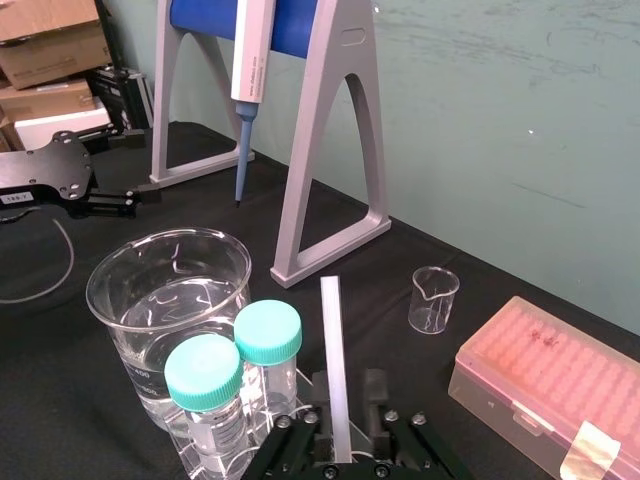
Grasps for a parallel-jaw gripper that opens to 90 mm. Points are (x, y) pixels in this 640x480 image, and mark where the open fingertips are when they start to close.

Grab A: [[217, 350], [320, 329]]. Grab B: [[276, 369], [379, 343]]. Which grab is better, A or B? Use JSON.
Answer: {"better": "B", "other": "finger_hits_object"}

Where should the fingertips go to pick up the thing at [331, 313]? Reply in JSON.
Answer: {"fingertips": [[295, 353], [365, 351]]}

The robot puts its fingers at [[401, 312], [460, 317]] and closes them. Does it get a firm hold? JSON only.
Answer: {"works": true}

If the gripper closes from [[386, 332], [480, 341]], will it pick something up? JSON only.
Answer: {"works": false, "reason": "misses"}

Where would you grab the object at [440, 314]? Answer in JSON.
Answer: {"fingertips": [[396, 297], [464, 315]]}

